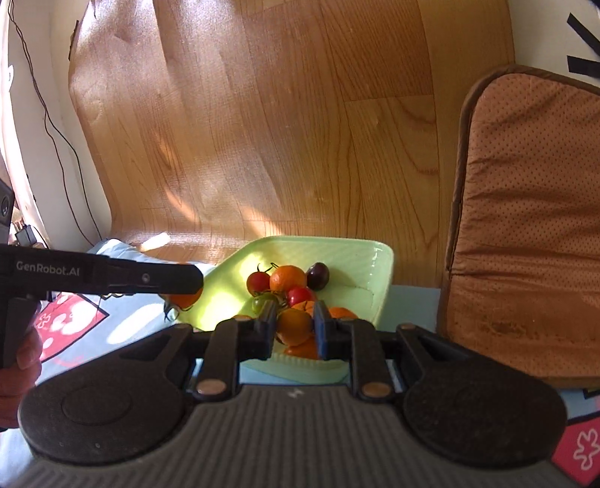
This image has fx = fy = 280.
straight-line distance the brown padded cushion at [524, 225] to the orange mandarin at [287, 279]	0.262 metres
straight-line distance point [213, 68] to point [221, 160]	0.126 metres
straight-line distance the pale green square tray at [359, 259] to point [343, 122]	0.146 metres
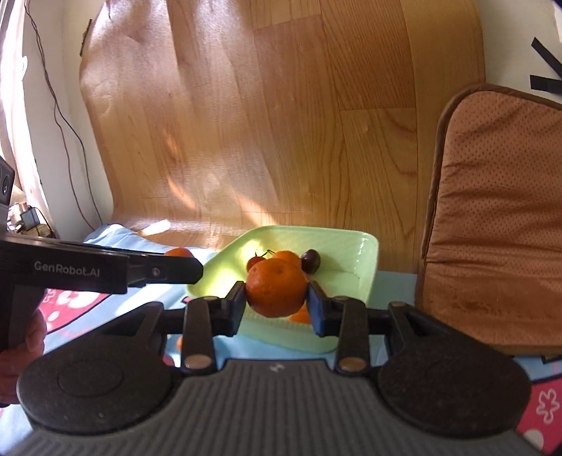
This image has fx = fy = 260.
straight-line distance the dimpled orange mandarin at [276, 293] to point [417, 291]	0.215 metres
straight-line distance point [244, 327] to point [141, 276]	0.119 metres
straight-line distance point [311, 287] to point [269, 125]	0.255 metres
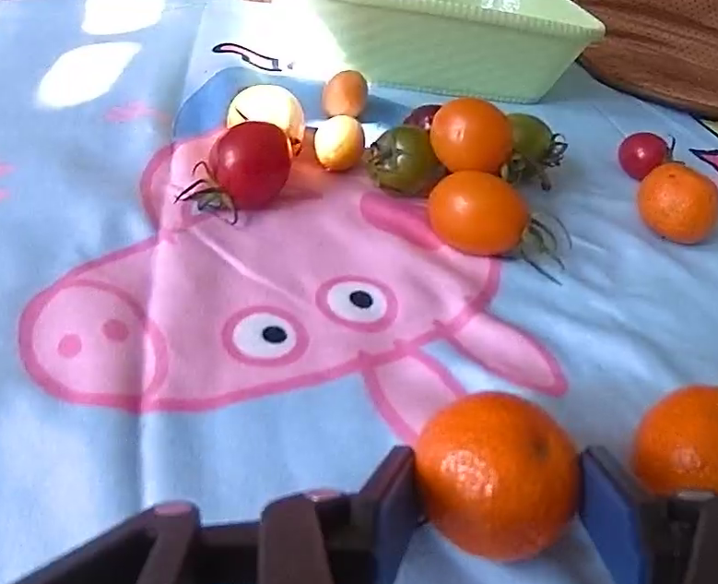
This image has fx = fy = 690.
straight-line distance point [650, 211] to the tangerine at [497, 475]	0.179 metres
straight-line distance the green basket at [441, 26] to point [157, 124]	0.145 metres
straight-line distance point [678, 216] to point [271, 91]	0.174 metres
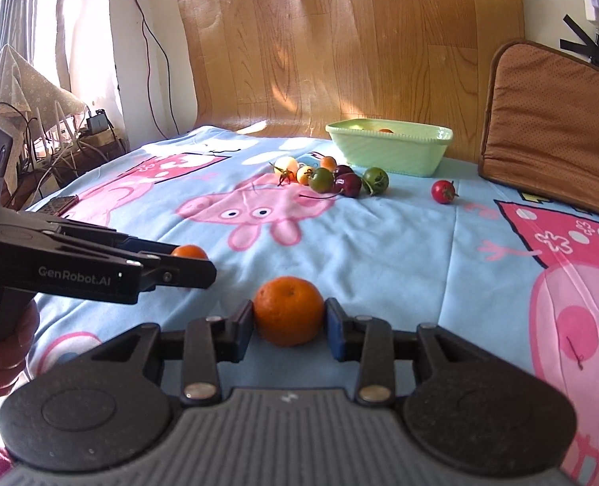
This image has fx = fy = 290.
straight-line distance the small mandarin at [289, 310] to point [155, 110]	0.861 metres
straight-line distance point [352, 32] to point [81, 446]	0.596 metres
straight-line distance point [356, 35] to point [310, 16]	0.106 metres
